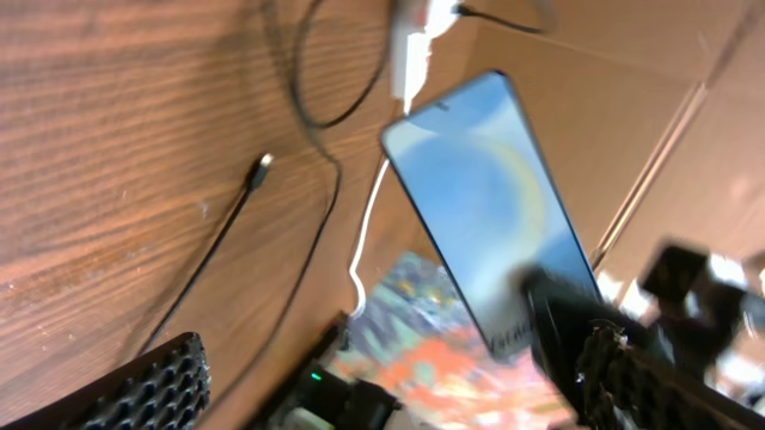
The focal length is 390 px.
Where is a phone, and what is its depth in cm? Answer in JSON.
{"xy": [460, 148], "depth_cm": 20.5}
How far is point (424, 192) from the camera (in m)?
0.208
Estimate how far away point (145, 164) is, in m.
0.219
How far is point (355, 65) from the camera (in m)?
0.395
